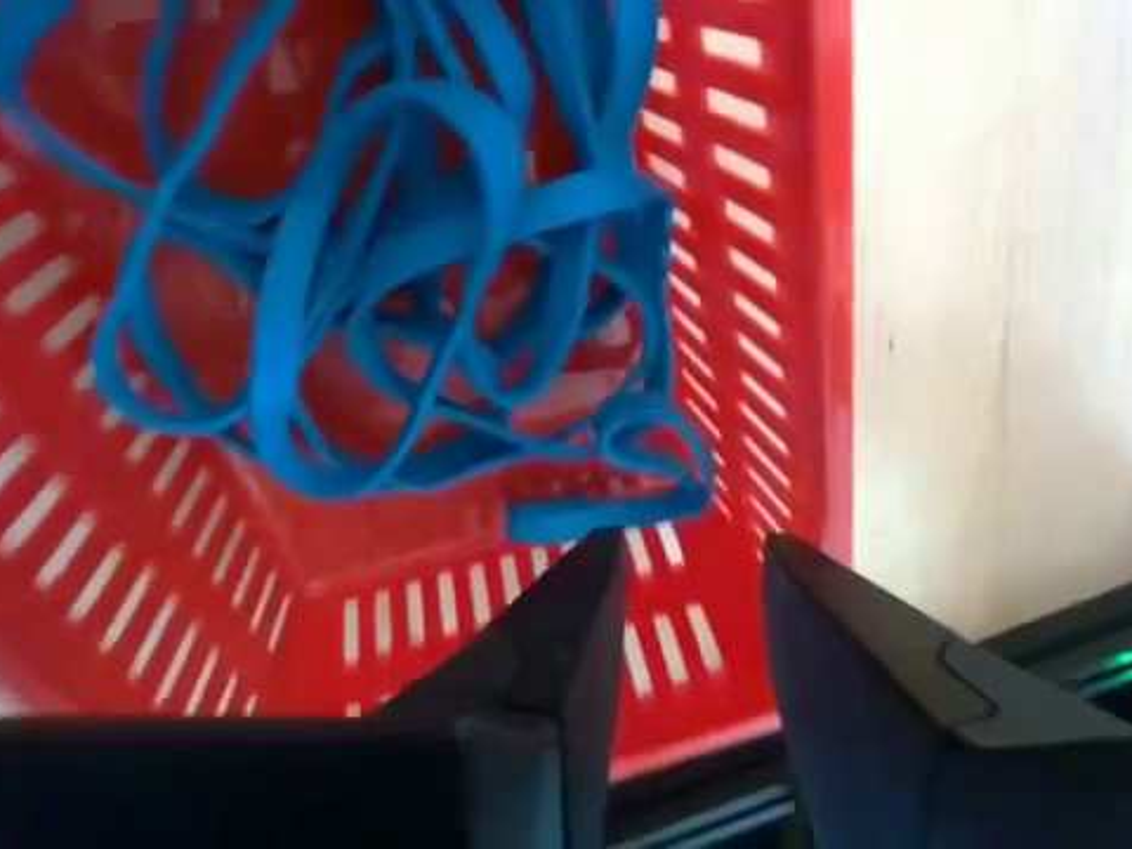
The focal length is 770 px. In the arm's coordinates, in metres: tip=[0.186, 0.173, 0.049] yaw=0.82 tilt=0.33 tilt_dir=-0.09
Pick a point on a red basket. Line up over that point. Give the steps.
Red basket: at (135, 581)
Going straight down, the gripper lands at: (646, 416)
Gap right in the picture: about -0.087 m
Gap up in the picture: about -0.014 m
Picture right, in the arm's axes = (cos(yaw), sin(yaw)) = (cos(0.82), sin(0.82)) = (0.682, 0.731)
Picture up, in the arm's axes = (-sin(yaw), cos(yaw)) = (-0.731, 0.682)
Move = gap right * picture right + gap up * picture up = -0.087 * (0.682, 0.731) + (-0.014) * (-0.731, 0.682) = (-0.049, -0.073) m
Goal = tip + move = (0.186, 0.173) + (-0.049, -0.073) = (0.137, 0.100) m
Length of the move = sqrt((-0.049)^2 + (-0.073)^2) = 0.088 m
Lined up to begin with (within 0.02 m)? 0.088 >= 0.02, so no
